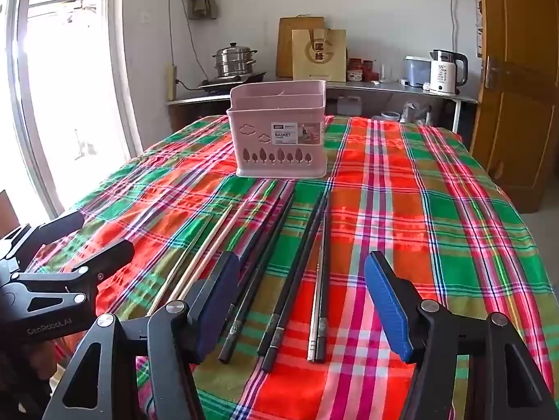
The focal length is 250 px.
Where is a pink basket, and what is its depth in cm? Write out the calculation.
Position in the image: (275, 119)
Edges: (230, 131), (323, 129)
Apparent size = √((323 - 230)² + (131 - 129)²) = 93 px
Real size ≈ 14.1 cm
Depth = focal length · real size / apparent size = 250 · 14.1 / 93 = 37.9 cm
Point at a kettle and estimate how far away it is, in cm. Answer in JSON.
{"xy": [444, 82], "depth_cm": 103.6}
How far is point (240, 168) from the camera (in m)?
0.41
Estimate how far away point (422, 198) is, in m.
0.32
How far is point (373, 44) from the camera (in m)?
1.41
